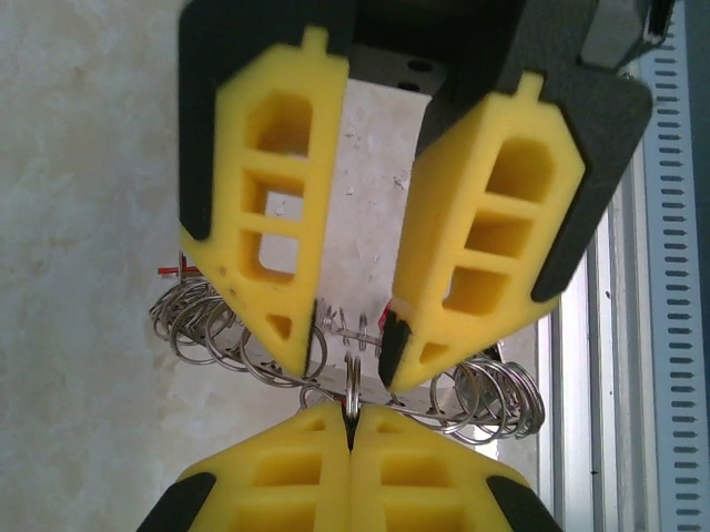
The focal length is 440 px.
The point at (363, 236) lies at roughly 13.0 inches from the camera.
Along the camera's viewing axis, the point at (655, 214) is 13.4 inches out.
The distance between the camera and the point at (191, 91) comes out to 2.6 inches.
Measured from the camera, the point at (589, 111) is 2.7 inches away.
